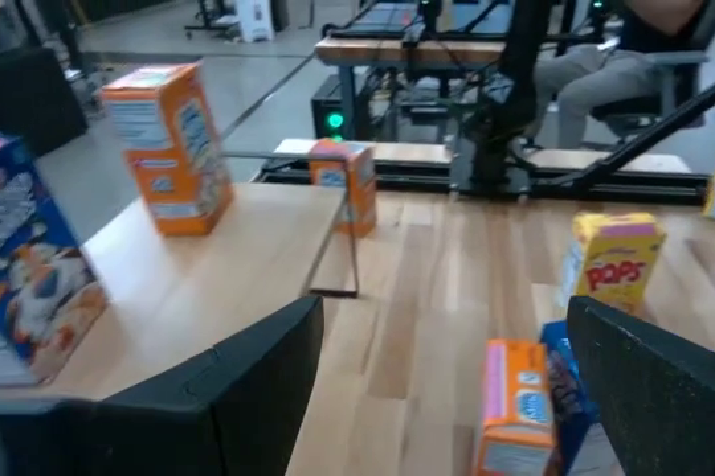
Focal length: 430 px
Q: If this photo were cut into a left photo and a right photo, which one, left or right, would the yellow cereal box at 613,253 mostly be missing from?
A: left
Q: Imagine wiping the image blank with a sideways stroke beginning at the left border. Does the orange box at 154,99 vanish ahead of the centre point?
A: yes
